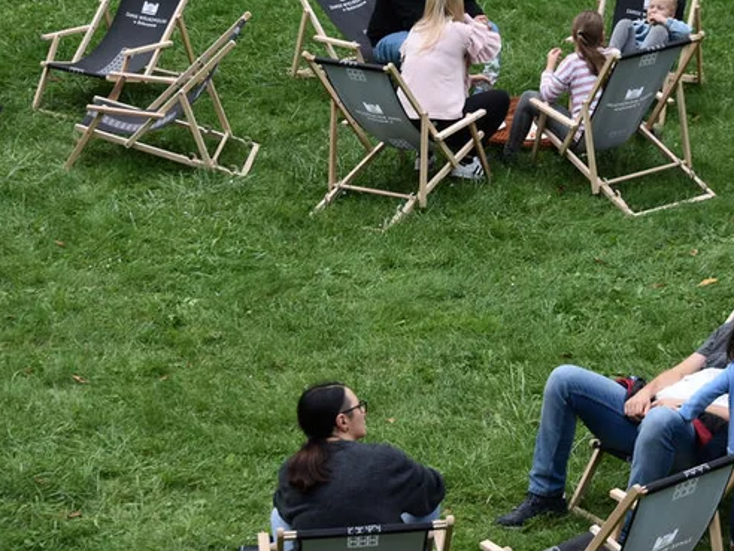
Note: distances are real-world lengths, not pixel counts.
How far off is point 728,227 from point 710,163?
2.83ft

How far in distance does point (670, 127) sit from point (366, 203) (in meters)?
2.17

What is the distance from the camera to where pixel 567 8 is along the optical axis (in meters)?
11.0

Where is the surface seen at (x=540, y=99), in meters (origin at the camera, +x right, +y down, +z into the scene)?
(1.04, -1.06, 8.84)

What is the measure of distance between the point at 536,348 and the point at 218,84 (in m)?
4.21

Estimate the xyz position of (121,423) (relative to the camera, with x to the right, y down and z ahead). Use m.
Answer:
(-1.08, 0.65, 6.62)

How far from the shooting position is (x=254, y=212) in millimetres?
8624

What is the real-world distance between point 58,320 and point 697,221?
3496 mm

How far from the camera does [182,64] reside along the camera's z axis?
35.6ft

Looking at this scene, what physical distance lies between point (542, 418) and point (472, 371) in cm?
106

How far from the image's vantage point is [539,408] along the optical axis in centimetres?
660

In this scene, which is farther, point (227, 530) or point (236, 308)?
point (236, 308)

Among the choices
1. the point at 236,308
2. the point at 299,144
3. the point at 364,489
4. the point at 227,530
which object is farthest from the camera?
the point at 299,144

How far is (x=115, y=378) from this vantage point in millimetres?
6977

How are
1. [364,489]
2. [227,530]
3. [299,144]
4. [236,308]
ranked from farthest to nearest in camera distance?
[299,144] > [236,308] > [227,530] > [364,489]

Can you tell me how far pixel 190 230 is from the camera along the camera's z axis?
8430mm

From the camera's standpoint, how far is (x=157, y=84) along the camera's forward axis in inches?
403

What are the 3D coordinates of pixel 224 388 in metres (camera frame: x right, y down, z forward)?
(-0.65, 0.52, 6.85)

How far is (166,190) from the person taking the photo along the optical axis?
8.91 metres

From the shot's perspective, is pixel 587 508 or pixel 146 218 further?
pixel 146 218

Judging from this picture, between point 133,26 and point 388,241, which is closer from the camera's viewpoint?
point 388,241

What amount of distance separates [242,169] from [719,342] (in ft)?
12.9

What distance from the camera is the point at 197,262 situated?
8.07 meters
